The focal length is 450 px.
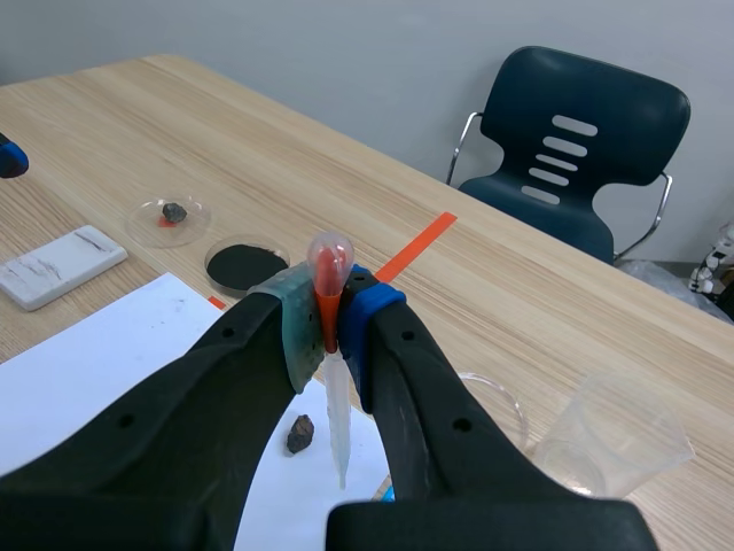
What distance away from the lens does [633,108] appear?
3.346 ft

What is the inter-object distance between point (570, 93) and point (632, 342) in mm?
770

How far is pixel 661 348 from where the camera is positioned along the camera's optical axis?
0.506m

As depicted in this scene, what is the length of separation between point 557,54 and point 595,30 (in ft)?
0.396

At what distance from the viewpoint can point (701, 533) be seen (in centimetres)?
36.4

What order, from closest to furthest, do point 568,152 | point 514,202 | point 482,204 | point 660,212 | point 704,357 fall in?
1. point 704,357
2. point 482,204
3. point 660,212
4. point 568,152
5. point 514,202

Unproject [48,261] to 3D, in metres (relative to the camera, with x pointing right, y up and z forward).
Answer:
(-0.321, 0.012, 0.436)

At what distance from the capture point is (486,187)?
124.9cm

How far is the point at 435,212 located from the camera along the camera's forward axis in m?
0.622

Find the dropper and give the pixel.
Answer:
[330, 256]

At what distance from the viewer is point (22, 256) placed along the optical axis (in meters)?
0.434

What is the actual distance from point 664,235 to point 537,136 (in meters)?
0.761

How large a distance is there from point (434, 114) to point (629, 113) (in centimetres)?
48.7

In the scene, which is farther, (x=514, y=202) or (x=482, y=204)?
(x=514, y=202)

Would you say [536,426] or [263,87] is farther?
[263,87]

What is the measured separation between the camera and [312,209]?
583 millimetres

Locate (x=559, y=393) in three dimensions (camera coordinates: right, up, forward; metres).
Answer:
(0.182, -0.118, 0.439)

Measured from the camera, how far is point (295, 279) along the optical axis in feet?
0.359
